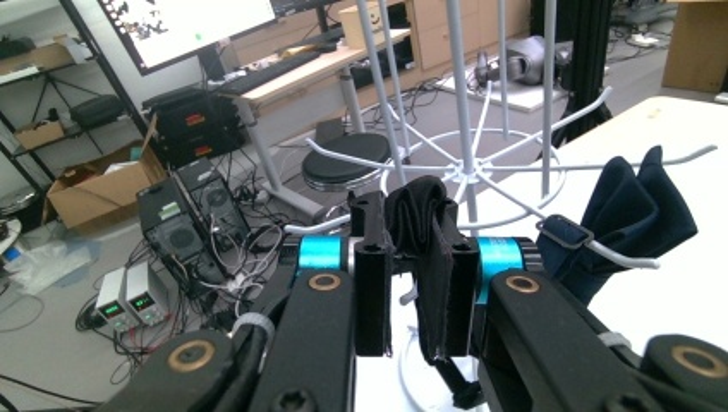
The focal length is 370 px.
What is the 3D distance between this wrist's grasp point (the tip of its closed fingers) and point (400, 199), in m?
0.011

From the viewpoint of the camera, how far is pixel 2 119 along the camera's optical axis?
7.521ft

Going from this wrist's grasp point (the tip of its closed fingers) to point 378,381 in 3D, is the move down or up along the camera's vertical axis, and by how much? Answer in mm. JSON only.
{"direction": "down", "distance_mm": 154}

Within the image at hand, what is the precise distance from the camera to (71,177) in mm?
2142

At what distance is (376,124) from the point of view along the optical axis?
8.109 ft

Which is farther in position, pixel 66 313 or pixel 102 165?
pixel 102 165

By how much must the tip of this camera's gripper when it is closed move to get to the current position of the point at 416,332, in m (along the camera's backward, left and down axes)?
(-0.254, -0.042, 0.117)

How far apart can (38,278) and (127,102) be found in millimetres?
1144

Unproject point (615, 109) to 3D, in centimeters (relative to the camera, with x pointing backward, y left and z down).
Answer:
(-193.3, -131.3, -50.6)

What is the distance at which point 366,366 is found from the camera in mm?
355

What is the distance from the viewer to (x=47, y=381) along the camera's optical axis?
1.327 m

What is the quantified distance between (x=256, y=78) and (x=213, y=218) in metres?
0.607

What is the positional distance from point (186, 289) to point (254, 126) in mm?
750

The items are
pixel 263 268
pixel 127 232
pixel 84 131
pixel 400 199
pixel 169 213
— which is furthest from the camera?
pixel 84 131

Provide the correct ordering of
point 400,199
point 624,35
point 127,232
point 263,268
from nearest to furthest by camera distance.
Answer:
point 400,199
point 263,268
point 127,232
point 624,35

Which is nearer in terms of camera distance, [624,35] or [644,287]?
[644,287]

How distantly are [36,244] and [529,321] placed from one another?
2868 millimetres

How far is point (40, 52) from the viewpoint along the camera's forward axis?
2115mm

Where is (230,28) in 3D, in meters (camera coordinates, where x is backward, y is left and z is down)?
(-1.459, 0.525, -0.699)

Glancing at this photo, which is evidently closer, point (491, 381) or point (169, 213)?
point (491, 381)

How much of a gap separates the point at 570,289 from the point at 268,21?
1.680 m

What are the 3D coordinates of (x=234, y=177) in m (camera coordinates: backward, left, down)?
(-2.286, 0.798, -0.172)

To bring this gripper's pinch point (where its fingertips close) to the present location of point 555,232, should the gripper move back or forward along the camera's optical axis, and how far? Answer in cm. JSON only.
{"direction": "forward", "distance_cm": 3.6}

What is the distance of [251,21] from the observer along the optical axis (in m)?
1.507

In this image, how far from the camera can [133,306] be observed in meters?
1.348

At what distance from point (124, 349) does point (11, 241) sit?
1293 mm

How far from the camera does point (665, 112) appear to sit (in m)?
0.611
